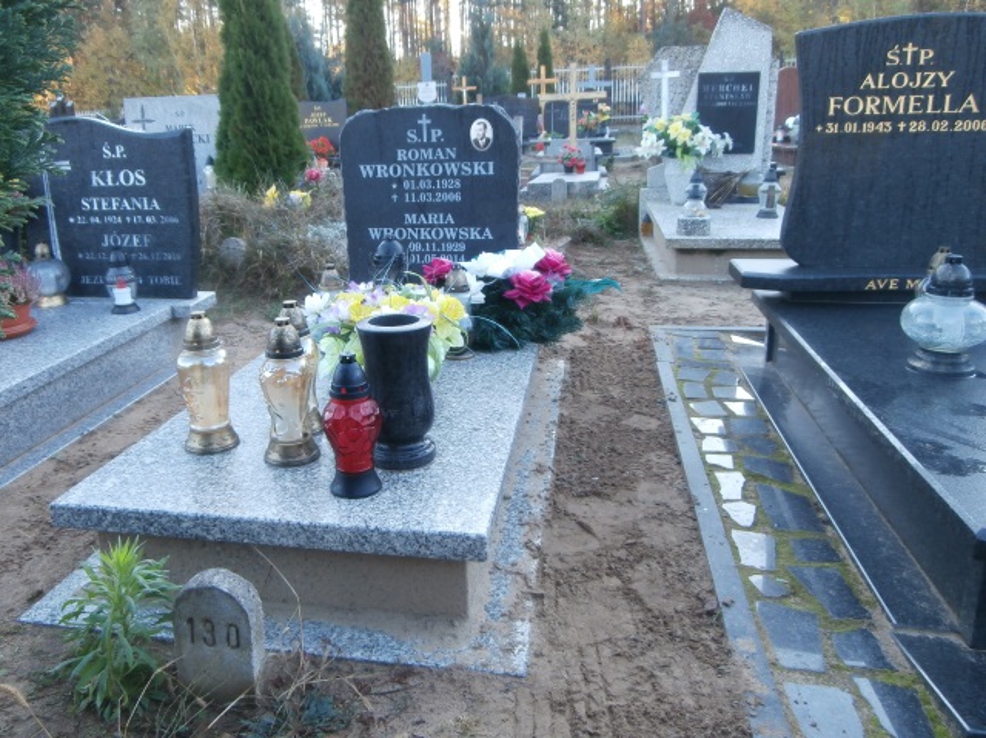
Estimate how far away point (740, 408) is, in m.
2.61
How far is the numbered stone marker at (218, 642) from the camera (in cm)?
126.9
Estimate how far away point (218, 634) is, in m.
1.24
